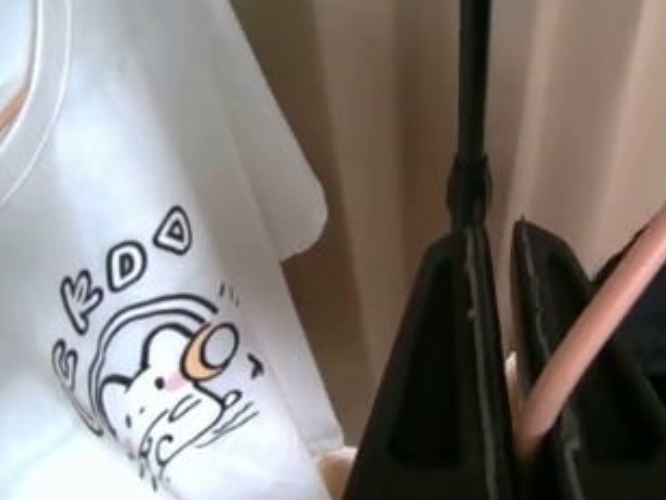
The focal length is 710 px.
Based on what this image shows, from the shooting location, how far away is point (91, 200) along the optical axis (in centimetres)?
42.3

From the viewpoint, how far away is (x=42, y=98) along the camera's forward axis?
0.372 metres

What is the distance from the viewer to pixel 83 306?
44.3 cm

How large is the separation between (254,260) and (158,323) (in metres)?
0.122

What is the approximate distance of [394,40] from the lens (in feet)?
2.420

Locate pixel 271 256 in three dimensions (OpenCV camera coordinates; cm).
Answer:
(-5.2, 0.6, 64.7)

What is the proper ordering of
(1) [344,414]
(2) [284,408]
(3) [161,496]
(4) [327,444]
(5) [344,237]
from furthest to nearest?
(1) [344,414] → (4) [327,444] → (5) [344,237] → (2) [284,408] → (3) [161,496]

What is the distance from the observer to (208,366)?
570 millimetres

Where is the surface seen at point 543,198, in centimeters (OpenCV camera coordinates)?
(30.9, -7.7, 100.8)

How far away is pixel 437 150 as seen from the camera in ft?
2.753

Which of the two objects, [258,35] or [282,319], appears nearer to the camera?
[258,35]

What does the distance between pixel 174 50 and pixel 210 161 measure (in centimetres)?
8.3

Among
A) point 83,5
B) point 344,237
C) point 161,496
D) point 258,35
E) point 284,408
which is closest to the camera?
point 83,5

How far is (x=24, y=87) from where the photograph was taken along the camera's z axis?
1.189ft

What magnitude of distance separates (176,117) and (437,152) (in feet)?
1.402

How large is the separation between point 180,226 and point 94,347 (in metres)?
0.093

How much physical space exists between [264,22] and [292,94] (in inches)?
2.85

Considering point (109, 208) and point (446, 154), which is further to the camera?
point (446, 154)

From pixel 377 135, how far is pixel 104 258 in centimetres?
42.5

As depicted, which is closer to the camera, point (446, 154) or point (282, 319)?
point (282, 319)

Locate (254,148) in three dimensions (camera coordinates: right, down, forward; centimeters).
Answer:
(-5.9, -8.0, 57.6)

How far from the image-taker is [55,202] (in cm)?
39.6

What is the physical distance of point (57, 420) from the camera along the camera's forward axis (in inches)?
15.27
